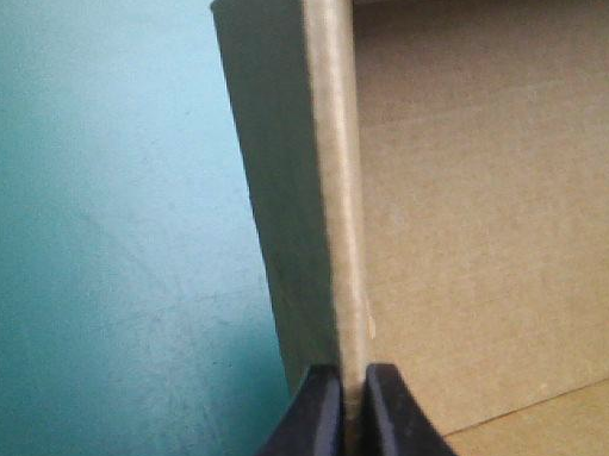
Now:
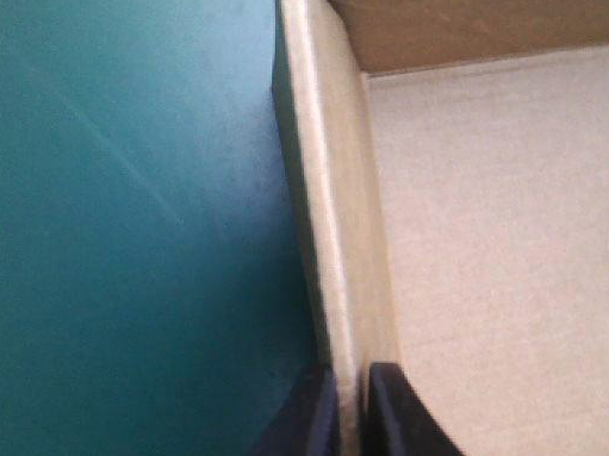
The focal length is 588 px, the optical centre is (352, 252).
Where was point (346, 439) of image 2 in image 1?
moved
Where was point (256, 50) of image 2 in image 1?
[208, 194]
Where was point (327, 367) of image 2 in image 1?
on the gripper
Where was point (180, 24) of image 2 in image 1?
[169, 184]
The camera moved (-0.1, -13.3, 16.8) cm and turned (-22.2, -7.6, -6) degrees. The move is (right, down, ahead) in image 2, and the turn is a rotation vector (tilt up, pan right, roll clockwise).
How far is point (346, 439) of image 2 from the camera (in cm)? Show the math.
Same point in image 1: it moved, so can't triangulate
Estimated depth ~ 11.0 cm
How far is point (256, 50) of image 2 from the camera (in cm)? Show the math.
Same point in image 1: (208, 194)
Lens distortion: small
Corrected for the turn = (208, 194) rotated by (22.2, 7.6, 6) degrees = (297, -67)
Parallax in y = -67 - 50 = -117 px
Pixels from centre = -67 - 252 = -319 px
Depth = (focal length * move down - pixels from centre * move ahead) / parallax = (588 * (-13.3) - (-319) * 16.8) / (-117) = (-7820.4 - (-5359.2)) / (-117) = -2461.2 / (-117) = 21.0 cm
